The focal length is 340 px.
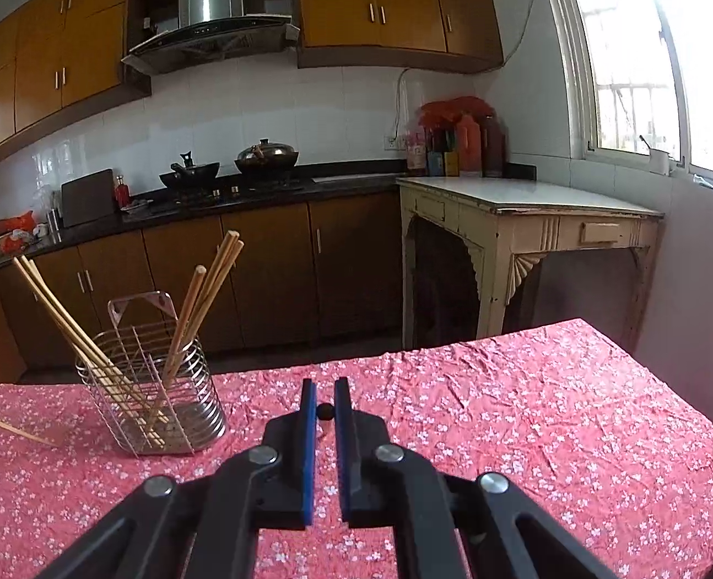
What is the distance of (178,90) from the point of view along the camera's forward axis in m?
1.515

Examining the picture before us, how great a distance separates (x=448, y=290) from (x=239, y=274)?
882 millimetres

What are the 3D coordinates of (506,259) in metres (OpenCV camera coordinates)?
(0.353, -0.073, 0.740)

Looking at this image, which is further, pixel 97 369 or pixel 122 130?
pixel 122 130

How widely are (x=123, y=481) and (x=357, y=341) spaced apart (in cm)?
145.6

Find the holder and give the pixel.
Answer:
(151, 386)

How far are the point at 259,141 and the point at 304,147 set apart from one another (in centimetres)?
26.5

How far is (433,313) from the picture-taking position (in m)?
1.267

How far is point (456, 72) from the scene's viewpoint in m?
1.794

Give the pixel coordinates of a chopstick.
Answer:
(324,412)

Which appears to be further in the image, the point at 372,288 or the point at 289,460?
the point at 372,288

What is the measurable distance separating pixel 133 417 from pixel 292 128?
1.815 metres

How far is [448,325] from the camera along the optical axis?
1.201 m

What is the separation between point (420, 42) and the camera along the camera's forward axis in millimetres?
1377

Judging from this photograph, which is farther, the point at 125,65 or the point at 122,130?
the point at 122,130

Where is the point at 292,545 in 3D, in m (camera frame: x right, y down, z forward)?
(-0.049, 0.214, 0.222)

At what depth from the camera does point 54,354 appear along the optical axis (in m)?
1.342

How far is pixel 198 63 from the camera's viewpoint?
4.768ft

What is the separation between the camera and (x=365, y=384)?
0.436 metres
